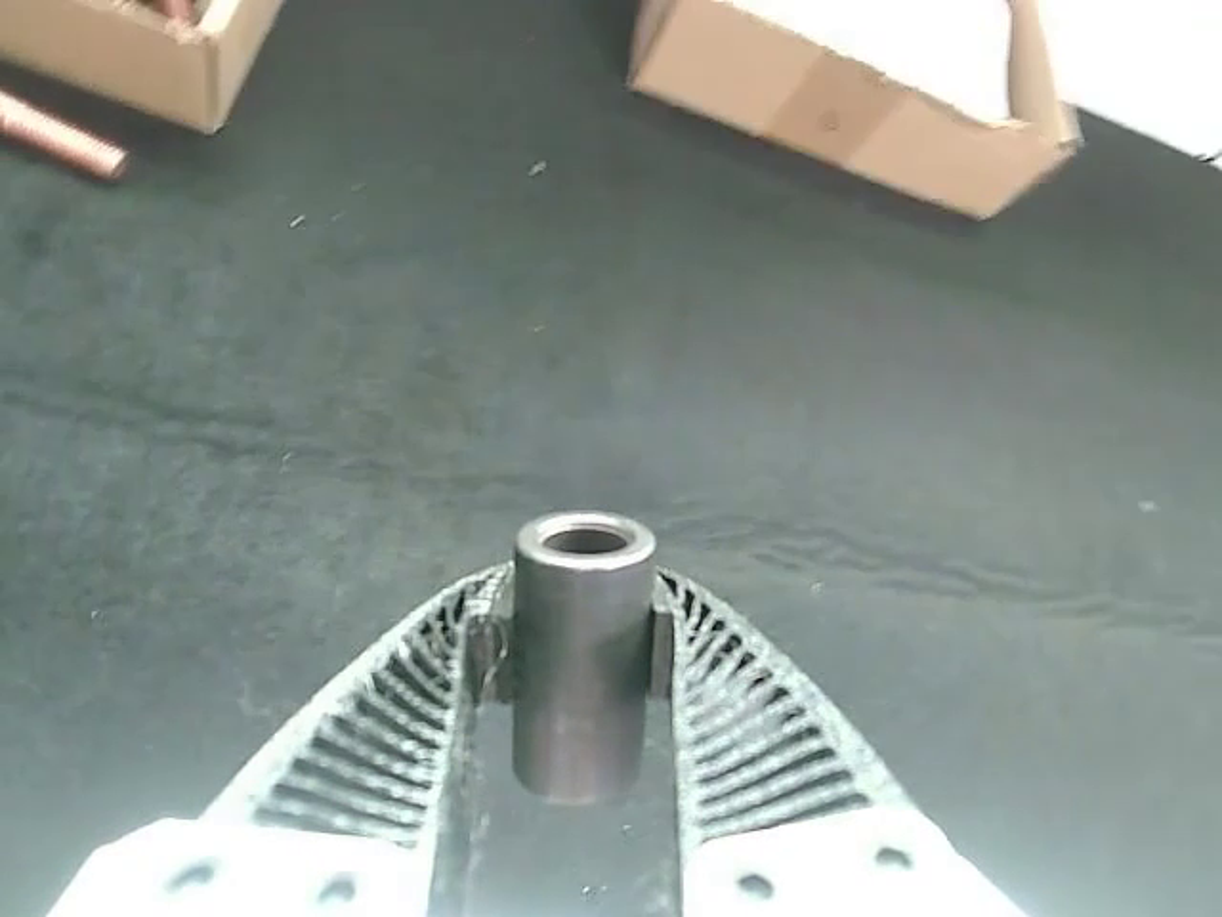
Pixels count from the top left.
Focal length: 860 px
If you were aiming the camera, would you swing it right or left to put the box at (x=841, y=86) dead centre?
right
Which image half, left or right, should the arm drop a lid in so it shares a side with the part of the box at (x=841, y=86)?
right
